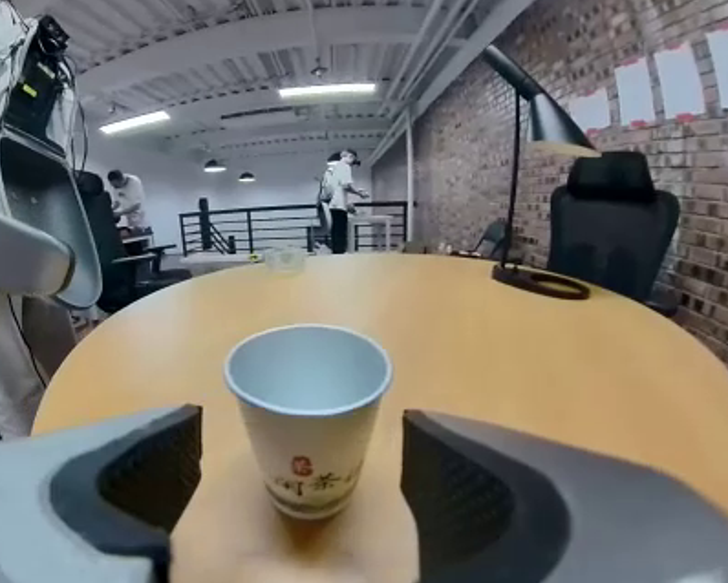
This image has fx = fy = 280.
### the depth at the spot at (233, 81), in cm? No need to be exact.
roughly 305 centimetres

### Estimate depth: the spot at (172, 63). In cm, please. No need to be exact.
roughly 194 centimetres

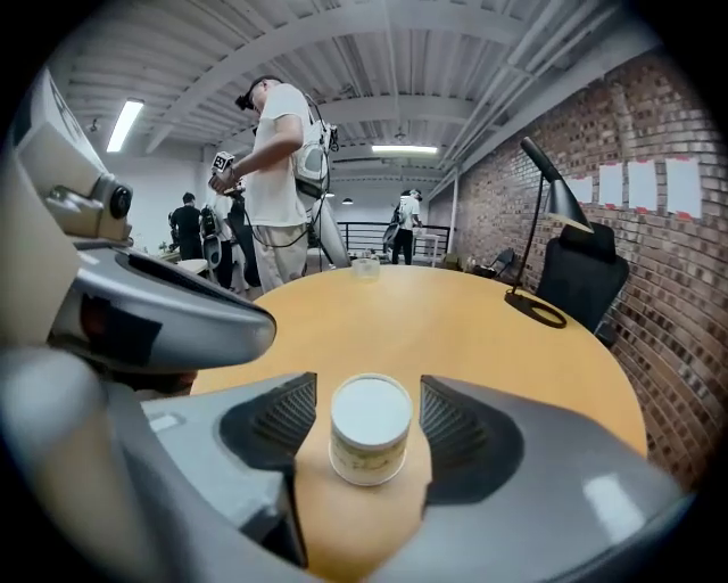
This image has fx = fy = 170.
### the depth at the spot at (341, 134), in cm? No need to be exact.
roughly 292 centimetres

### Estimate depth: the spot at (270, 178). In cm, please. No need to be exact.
roughly 62 centimetres

